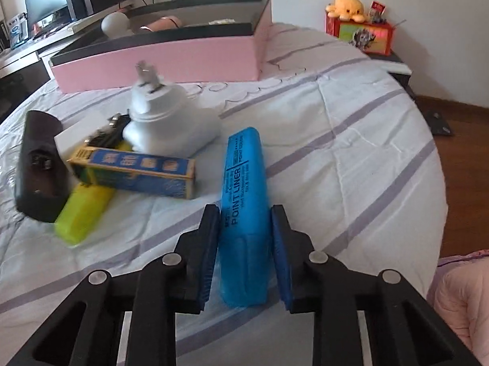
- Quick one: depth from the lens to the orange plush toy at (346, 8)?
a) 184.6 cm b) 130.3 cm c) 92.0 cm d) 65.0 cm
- c)
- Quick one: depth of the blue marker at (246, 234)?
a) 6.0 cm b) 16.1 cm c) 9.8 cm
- c)
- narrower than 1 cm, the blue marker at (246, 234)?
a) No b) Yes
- a)
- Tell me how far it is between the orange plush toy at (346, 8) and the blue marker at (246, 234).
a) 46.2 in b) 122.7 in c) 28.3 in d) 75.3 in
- a)
